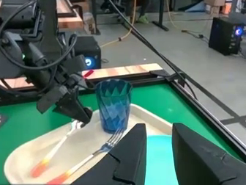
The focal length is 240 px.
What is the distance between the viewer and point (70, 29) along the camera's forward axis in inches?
65.88

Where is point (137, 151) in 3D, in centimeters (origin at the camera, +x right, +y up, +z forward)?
(0.5, -1.9, 7.6)

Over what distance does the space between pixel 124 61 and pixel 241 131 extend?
1.805 meters

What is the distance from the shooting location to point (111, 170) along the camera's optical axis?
64 mm

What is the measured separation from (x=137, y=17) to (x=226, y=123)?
3.491 m

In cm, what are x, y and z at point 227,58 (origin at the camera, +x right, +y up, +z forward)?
(155.3, 50.7, 346.3)

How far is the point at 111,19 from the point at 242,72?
3179 mm

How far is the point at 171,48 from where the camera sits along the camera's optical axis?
12.520 ft

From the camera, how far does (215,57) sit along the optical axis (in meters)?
3.461

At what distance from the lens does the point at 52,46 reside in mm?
615

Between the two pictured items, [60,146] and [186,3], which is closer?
[60,146]

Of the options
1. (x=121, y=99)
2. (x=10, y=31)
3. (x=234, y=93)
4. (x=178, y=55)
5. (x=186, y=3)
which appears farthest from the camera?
(x=186, y=3)

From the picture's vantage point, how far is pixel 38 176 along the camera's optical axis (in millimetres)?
483

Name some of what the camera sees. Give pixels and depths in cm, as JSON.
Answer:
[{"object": "spoon", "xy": [58, 145], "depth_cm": 55.5}]

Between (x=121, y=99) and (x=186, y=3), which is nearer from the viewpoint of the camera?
(x=121, y=99)

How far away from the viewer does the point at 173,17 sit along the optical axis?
5.588 metres

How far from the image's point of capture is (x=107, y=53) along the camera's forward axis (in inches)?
138.94

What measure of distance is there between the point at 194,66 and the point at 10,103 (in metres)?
2.800
